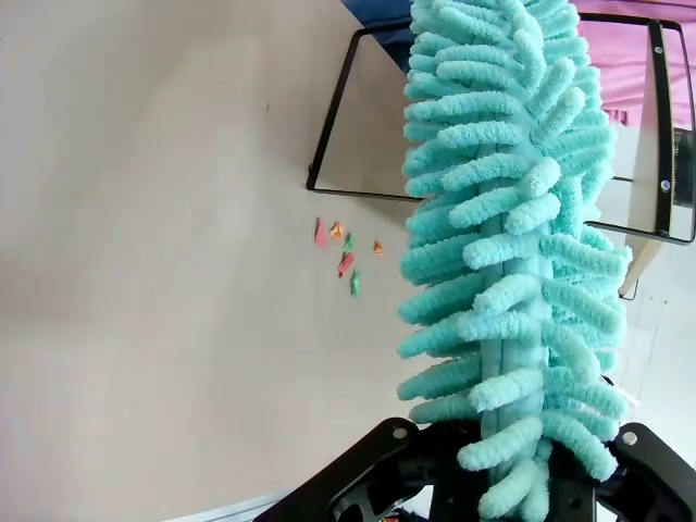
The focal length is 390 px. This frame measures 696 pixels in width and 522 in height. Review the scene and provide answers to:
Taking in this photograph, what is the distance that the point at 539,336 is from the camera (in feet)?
0.303

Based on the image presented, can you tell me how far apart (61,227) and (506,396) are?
306 mm

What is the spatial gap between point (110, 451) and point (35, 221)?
22.7 centimetres

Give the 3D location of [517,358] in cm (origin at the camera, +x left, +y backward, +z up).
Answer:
(-4.1, -9.3, -2.0)

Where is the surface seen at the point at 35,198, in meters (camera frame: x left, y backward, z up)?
(0.226, -0.207, 0.059)

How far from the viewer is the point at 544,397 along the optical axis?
91 mm

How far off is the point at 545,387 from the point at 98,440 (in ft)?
1.217

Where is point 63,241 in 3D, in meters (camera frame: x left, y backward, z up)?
(0.222, -0.240, 0.030)

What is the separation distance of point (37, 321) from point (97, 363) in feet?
0.252

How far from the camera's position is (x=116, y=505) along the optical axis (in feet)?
1.008

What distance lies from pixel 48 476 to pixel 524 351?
36.2 centimetres

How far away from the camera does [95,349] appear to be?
284 millimetres

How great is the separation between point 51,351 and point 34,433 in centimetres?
7.0

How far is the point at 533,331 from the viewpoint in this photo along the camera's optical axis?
0.092 m

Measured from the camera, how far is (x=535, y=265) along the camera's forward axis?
0.097 meters

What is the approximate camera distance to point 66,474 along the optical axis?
0.813 feet

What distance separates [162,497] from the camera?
379mm

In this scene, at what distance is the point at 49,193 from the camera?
0.715 ft
